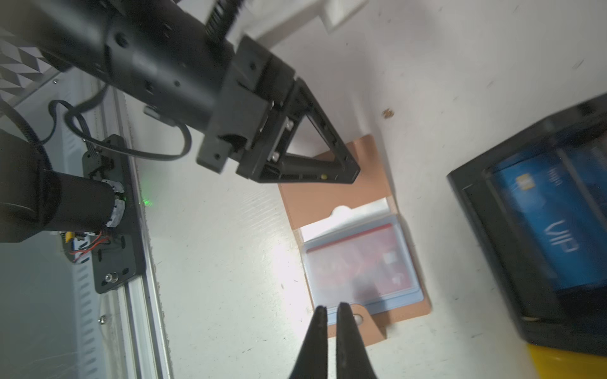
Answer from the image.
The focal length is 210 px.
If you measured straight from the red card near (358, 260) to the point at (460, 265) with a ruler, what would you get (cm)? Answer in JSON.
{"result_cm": 8.4}
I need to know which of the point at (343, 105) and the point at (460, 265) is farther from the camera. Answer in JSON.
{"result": "point at (343, 105)"}
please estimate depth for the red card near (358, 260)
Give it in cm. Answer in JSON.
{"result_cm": 19.9}
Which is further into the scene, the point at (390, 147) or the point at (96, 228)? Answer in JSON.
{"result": "point at (96, 228)"}
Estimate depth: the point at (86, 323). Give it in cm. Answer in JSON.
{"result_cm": 28.4}
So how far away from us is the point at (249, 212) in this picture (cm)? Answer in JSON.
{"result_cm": 24.3}
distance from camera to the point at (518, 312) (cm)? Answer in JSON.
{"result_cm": 14.4}
